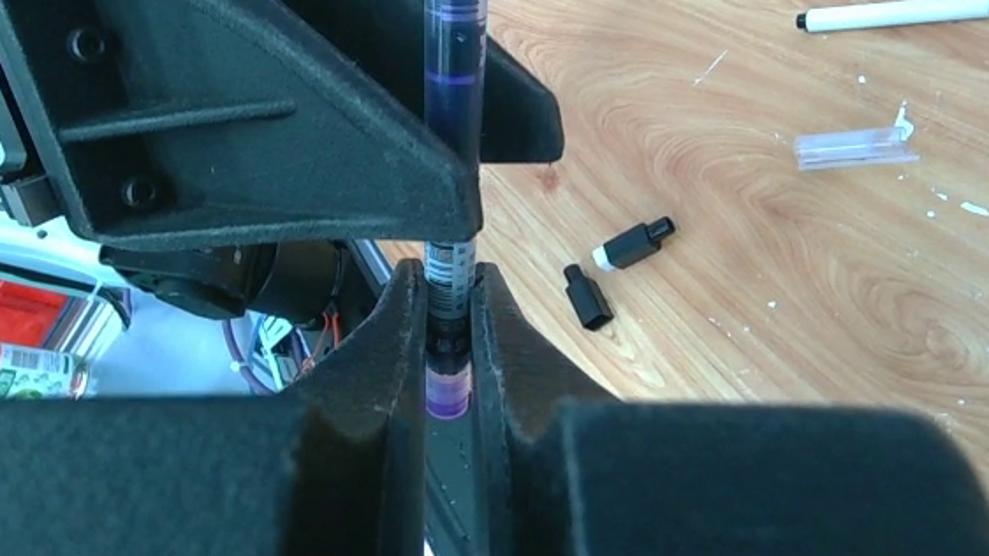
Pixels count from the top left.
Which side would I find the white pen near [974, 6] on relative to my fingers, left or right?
Right
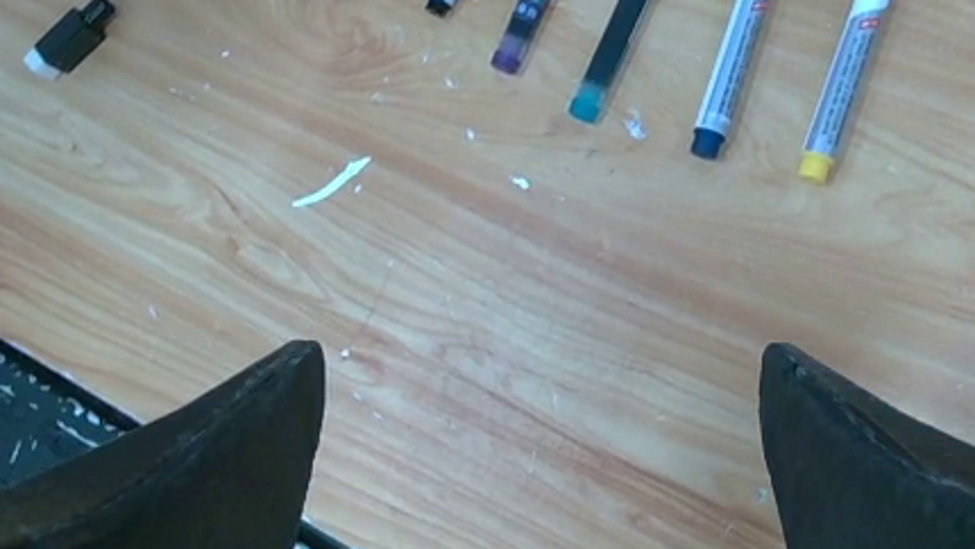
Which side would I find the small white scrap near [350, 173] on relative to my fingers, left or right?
Left
